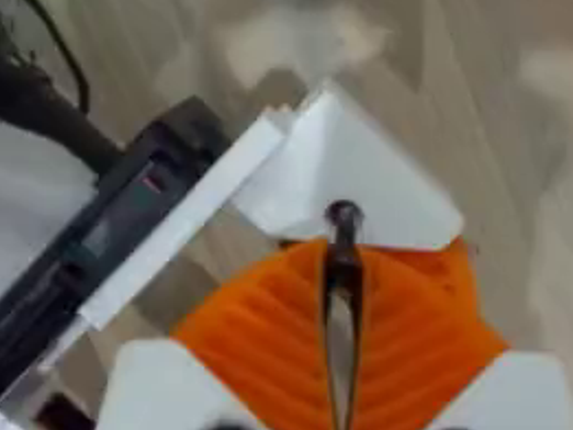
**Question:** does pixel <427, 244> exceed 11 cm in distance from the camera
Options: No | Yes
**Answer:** Yes

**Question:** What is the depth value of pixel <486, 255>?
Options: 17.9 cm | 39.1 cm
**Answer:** 39.1 cm

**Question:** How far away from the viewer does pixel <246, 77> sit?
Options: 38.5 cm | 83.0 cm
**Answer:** 38.5 cm

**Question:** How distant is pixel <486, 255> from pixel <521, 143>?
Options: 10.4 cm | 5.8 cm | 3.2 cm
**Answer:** 5.8 cm

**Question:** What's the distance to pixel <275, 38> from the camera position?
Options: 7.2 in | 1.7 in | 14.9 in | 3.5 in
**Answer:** 14.9 in

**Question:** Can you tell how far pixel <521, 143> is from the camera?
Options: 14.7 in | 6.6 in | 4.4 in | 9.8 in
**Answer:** 14.7 in

